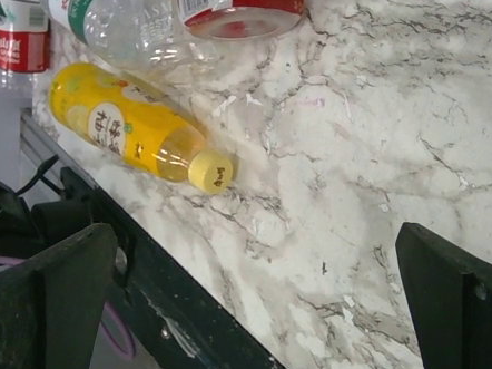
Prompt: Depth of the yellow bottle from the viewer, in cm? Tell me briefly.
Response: The yellow bottle is at a depth of 39.3 cm.

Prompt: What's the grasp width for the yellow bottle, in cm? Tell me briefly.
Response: The physical width of the yellow bottle comes out to 5.4 cm.

